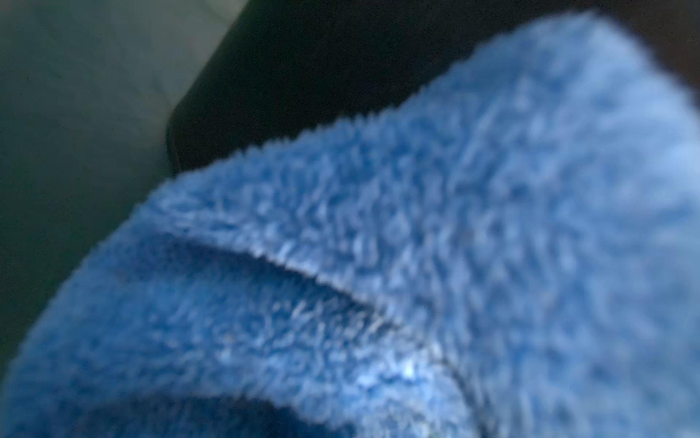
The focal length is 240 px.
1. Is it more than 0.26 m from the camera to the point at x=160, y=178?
No
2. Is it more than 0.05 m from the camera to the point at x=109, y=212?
Yes
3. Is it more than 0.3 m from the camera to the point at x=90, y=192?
No
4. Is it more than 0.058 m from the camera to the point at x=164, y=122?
Yes
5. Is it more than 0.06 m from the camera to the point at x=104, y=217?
Yes
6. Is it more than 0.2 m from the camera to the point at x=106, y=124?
No
